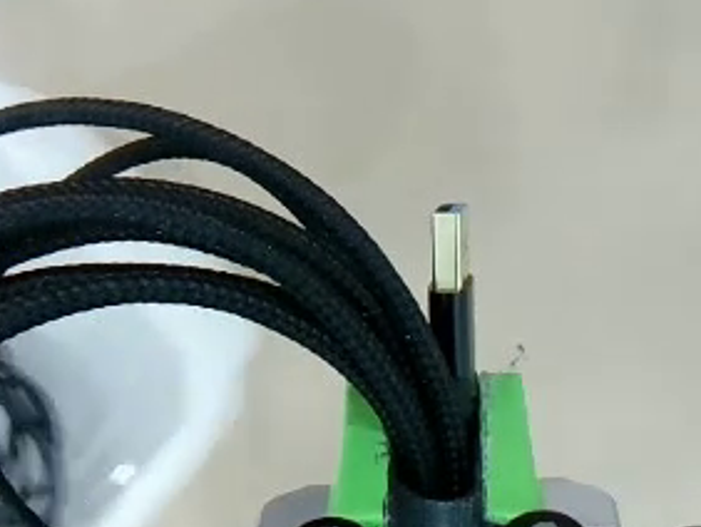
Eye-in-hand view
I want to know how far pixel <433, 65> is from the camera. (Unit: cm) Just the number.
39.4

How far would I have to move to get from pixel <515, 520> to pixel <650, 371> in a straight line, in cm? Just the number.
30.7

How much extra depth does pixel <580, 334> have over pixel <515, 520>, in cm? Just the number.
28.9

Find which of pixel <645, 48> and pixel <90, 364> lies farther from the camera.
pixel <90, 364>

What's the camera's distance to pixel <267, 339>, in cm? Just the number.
43.4

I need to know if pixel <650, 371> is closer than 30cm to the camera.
no

